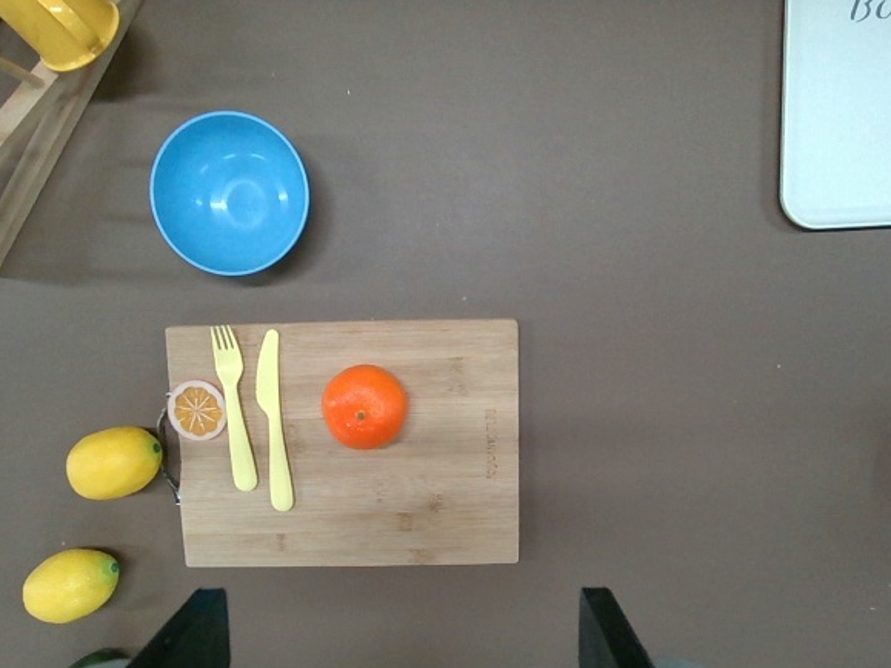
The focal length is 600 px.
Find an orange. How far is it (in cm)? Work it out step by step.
Position in the image: (365, 400)
Edge pixels: (322, 407), (407, 407)
Size in pixels = 407 - 322 = 85 px
True size: about 7.3 cm
Distance from the camera = focal length * true size / size in pixels = 600 * 7.3 / 85 = 51.5 cm
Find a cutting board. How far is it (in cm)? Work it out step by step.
Position in the image: (430, 499)
Edge pixels: (180, 443), (517, 443)
Size in pixels = 517 - 180 = 337 px
True size: about 32.1 cm
Distance from the camera = focal length * true size / size in pixels = 600 * 32.1 / 337 = 57.2 cm
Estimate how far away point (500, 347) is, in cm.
55.4
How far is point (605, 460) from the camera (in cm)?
58.1
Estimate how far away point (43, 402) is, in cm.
57.7
